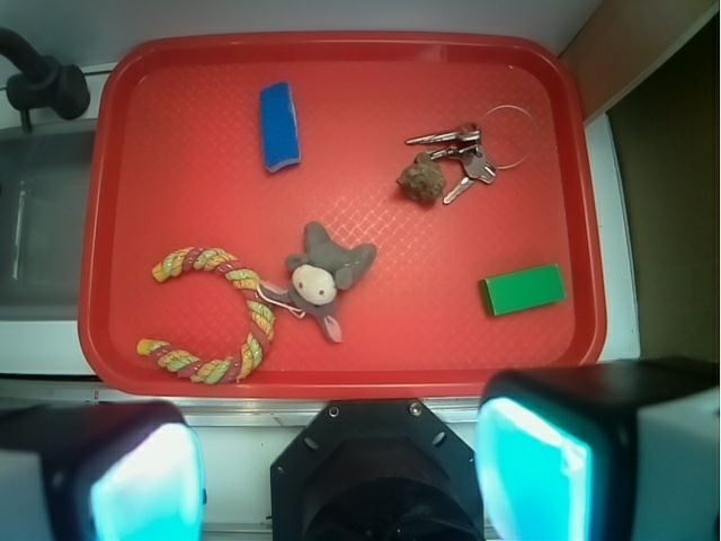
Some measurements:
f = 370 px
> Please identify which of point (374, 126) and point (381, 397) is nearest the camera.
Going with point (381, 397).
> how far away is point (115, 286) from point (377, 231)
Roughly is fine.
Best guess: 22 centimetres.
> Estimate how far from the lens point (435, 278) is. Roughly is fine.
The camera is 31 centimetres from point (435, 278).
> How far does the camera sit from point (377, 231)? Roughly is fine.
31 centimetres from the camera.
